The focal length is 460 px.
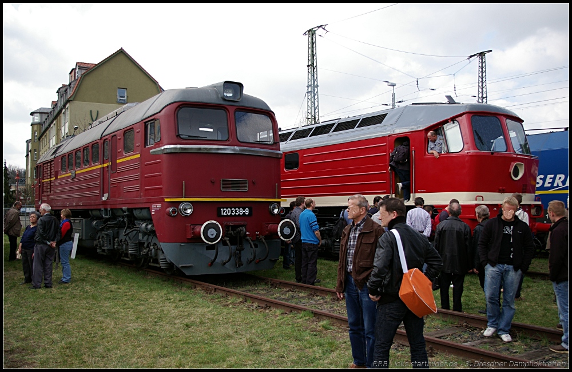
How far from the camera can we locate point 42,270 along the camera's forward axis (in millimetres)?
9828

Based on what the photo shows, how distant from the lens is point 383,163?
11859mm

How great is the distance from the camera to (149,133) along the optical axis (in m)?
9.78

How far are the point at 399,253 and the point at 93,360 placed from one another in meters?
3.70

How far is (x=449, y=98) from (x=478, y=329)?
7097 mm

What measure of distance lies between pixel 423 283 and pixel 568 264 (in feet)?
7.87

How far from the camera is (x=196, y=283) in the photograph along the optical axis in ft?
31.7

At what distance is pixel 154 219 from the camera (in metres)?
9.33

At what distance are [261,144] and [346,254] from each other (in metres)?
5.43

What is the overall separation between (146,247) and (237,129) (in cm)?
330

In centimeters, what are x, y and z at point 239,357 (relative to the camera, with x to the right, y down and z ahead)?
(-54, 199, 535)

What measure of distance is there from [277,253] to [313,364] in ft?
16.3

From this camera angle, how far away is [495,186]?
1033 cm

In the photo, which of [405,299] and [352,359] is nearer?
[405,299]

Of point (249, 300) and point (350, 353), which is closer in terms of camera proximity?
point (350, 353)

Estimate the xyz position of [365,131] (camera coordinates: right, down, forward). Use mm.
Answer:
(2136, -1458, 12461)

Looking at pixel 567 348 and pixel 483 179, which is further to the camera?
pixel 483 179

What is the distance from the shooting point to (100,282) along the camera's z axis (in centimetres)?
1036

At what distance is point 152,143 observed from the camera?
9.63 m

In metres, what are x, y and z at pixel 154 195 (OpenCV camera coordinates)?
(-2.67, 0.19, 9.41)

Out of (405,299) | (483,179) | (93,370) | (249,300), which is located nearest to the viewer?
(405,299)

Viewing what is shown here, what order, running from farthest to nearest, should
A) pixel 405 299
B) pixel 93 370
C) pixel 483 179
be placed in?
pixel 483 179, pixel 93 370, pixel 405 299

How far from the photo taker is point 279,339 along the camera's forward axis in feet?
19.9
